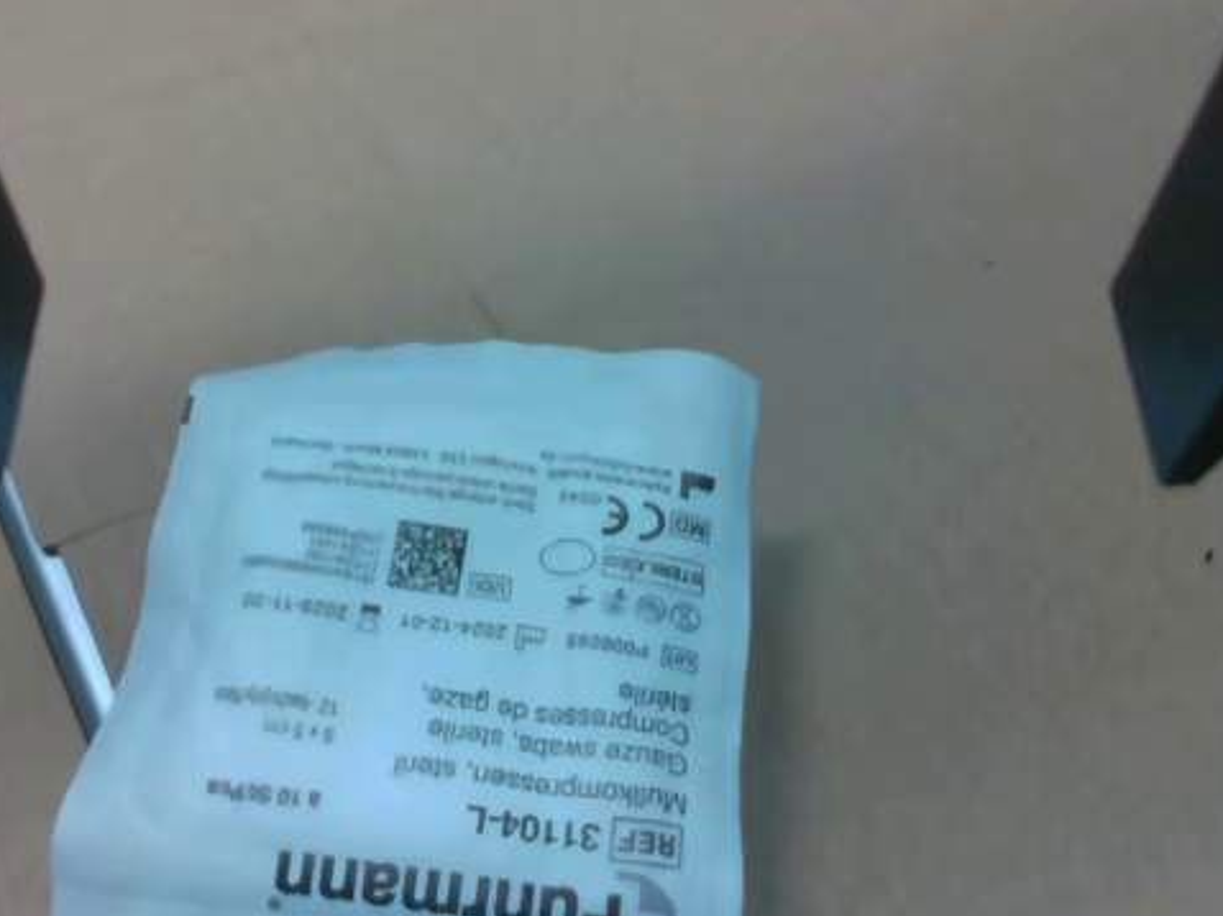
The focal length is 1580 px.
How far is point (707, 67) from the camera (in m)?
0.272
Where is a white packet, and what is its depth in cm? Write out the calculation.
Location: (405, 791)
Opposite edges: (123, 680), (741, 724)
Apparent span = √((741 − 123)² + (724 − 680)²) = 620 px
Physical span ≈ 6.8 cm
Distance = focal length × physical span ÷ apparent span = 1580 × 6.8 ÷ 620 = 17.3 cm
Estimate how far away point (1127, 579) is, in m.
0.211
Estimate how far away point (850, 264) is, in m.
0.245
